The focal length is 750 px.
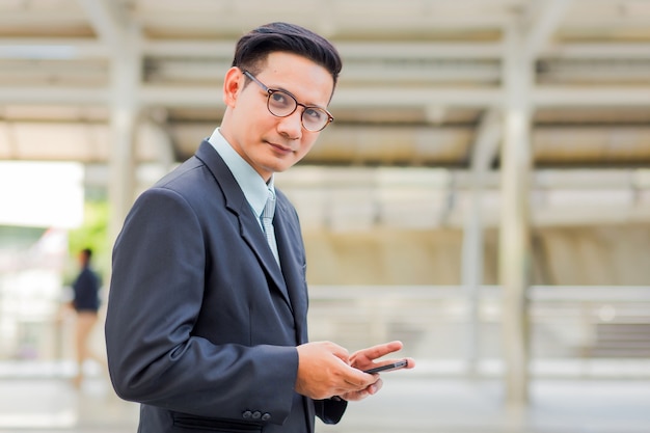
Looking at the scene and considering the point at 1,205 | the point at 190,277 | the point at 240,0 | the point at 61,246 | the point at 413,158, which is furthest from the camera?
the point at 61,246

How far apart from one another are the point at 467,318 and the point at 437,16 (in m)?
4.00

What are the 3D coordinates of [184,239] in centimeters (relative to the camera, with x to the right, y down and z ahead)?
(-19, 3, 103)

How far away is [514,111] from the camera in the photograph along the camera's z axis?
22.0 ft

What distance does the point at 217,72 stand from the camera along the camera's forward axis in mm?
6801

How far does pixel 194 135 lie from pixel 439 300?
3819 millimetres

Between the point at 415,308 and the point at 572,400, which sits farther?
the point at 415,308

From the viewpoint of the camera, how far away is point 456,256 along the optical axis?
1326 cm

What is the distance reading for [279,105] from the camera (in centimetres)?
114

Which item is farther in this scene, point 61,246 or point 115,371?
point 61,246

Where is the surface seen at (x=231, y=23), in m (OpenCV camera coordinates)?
(-0.82, -1.68, 6.52)

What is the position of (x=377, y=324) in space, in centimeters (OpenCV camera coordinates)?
(63, 130, 900)

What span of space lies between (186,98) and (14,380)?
391 cm

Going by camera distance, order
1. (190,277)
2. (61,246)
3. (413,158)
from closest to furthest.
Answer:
(190,277), (413,158), (61,246)

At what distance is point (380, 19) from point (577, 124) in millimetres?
2734

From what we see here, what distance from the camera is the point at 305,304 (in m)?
1.24

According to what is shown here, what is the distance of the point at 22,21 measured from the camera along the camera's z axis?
649cm

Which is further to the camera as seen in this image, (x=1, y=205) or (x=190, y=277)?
(x=1, y=205)

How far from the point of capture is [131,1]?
6418 millimetres

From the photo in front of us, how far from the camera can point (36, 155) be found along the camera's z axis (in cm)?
824

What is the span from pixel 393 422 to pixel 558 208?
701 cm

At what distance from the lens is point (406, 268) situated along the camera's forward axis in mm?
13398

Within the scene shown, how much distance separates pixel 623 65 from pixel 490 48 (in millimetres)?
1225
